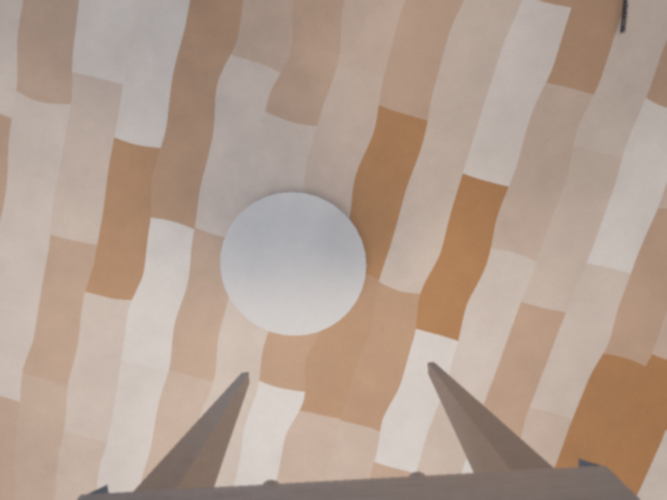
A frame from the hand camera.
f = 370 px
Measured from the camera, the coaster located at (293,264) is 10.1 inches away.
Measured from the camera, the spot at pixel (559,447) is 11.0 inches away.
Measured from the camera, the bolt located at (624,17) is 9.1 inches away.
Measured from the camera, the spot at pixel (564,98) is 9.5 inches away.
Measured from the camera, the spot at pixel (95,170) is 10.0 inches away.
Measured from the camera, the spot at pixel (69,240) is 10.3 inches away.
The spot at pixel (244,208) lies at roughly 10.1 inches from the camera.
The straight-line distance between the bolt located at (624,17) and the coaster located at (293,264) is 10.3 inches.
